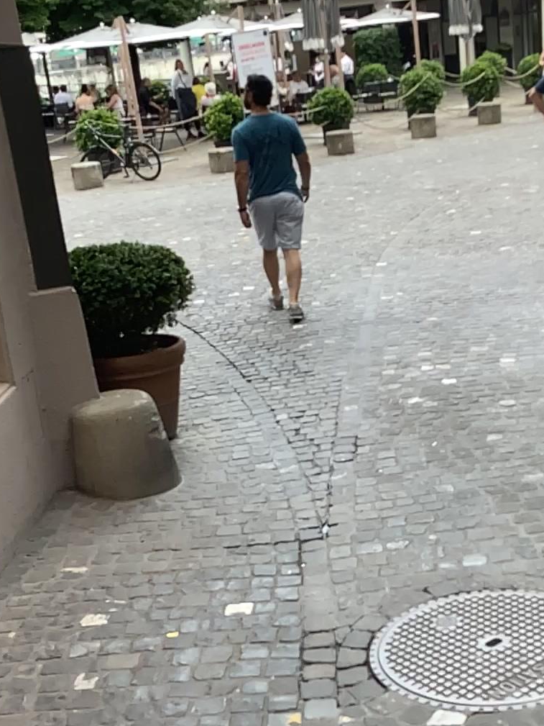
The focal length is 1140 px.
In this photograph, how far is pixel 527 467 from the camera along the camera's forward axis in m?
4.61

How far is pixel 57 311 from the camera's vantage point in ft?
16.2

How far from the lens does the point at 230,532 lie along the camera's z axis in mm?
4411

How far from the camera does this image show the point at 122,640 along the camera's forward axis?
3586mm

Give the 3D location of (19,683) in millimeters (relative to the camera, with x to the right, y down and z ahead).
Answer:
(-726, 928, 3369)

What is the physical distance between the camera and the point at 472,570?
379 cm

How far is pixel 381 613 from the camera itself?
141 inches

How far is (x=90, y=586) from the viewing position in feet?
13.1

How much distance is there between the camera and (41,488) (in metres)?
4.86

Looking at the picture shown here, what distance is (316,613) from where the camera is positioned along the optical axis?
144 inches
